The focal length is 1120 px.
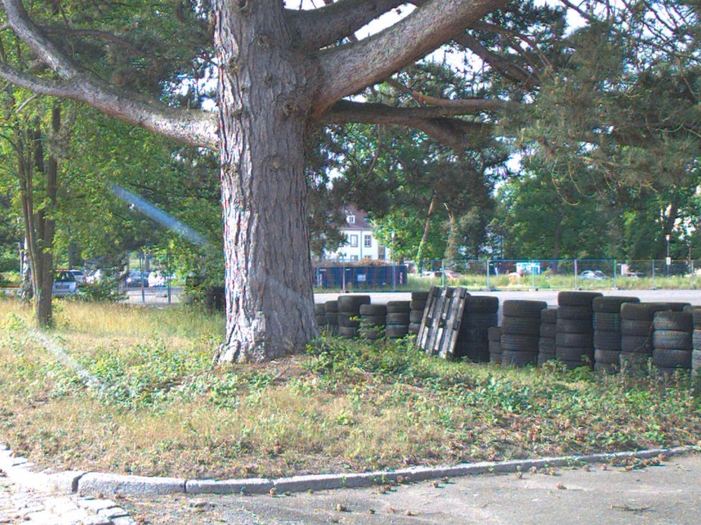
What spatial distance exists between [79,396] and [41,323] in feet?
38.7

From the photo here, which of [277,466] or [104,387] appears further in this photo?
[104,387]

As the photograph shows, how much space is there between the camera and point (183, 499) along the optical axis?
695 cm

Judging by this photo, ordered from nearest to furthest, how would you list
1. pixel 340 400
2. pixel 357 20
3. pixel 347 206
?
1. pixel 340 400
2. pixel 357 20
3. pixel 347 206

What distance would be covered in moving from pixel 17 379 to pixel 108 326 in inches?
335

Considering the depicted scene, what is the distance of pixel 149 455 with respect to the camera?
802 cm

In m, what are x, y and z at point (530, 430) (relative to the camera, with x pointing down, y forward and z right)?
(1.29, 9.23, 1.45)

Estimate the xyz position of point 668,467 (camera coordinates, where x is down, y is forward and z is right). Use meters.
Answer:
(1.46, 8.64, 2.37)

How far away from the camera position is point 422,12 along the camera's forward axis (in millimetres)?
11117

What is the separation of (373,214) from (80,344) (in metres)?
5.59

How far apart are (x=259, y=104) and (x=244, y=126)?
270 millimetres

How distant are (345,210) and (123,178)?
8364 mm

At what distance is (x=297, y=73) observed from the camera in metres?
11.6

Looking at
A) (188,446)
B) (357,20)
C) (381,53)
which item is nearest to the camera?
(188,446)

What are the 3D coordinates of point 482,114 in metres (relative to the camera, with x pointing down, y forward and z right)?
(-1.55, 12.61, 1.44)

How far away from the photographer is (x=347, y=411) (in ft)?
30.4

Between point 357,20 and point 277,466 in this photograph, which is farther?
point 357,20

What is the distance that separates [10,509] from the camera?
23.7ft

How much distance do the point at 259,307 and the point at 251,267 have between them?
400 mm

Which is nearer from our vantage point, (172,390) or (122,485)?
(122,485)

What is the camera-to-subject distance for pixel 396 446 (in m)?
8.57

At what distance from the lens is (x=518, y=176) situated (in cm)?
1717

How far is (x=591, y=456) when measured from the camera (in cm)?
889
